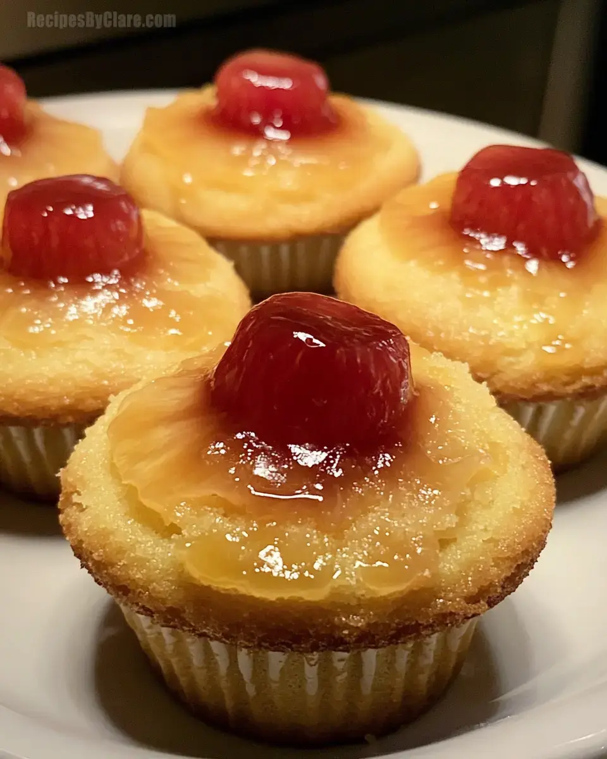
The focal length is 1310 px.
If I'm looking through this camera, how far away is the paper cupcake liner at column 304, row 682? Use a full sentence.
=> The distance between the camera and the paper cupcake liner at column 304, row 682 comes out to 19.3 centimeters.
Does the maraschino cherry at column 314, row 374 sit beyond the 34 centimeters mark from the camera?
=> no
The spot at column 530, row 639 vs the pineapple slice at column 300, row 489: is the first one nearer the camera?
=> no
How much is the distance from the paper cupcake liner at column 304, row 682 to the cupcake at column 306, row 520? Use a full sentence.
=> Taking depth into account, the paper cupcake liner at column 304, row 682 and the cupcake at column 306, row 520 are 2.7 centimeters apart.
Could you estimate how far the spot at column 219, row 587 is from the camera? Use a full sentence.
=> Seen from the camera, the spot at column 219, row 587 lies at a depth of 18.0 centimeters.
